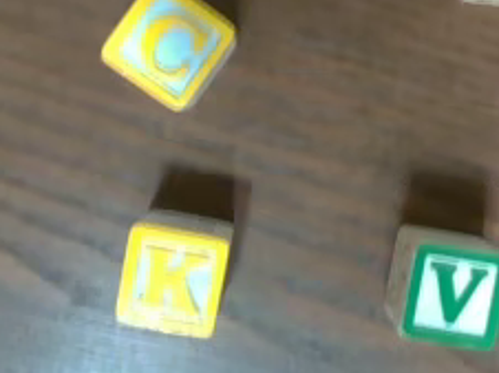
Based on the image, is the yellow cube at (166,49) less than 13 millimeters across? Answer yes or no. No
Which horizontal direction must the yellow cube at (166,49) itself travel to be centred in the picture? Right
